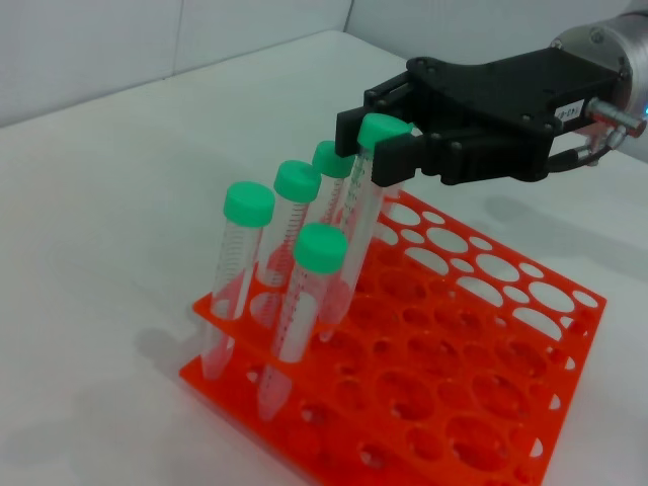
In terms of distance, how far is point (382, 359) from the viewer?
0.950 ft

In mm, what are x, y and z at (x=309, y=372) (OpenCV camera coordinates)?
(-3, 56, 274)

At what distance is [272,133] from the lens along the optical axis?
569mm

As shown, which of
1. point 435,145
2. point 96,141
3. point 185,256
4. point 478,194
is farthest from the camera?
point 478,194

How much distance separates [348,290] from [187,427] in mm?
101

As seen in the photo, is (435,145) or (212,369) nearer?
(435,145)

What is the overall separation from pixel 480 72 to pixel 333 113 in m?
0.359

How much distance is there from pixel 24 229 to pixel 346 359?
217 millimetres

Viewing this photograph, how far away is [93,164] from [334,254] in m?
0.276

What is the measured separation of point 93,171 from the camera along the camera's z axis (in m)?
0.441

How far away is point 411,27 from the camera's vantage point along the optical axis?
861mm

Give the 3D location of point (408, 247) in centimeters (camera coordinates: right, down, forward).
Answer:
(5.8, 0.1, 38.8)

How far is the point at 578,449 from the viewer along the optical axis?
355mm

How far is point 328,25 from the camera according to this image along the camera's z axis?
85.2 cm

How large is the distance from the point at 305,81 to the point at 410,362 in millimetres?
470

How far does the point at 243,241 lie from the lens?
25.2 cm

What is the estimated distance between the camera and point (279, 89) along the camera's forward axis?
0.655 meters

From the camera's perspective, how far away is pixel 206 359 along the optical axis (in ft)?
0.994

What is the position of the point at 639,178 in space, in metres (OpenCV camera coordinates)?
(0.381, -0.079, 0.737)

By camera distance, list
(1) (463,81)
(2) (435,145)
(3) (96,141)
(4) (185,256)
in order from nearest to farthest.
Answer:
(2) (435,145) → (1) (463,81) → (4) (185,256) → (3) (96,141)

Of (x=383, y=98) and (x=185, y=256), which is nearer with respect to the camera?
(x=383, y=98)

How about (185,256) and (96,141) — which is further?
(96,141)

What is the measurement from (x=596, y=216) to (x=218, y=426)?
472mm
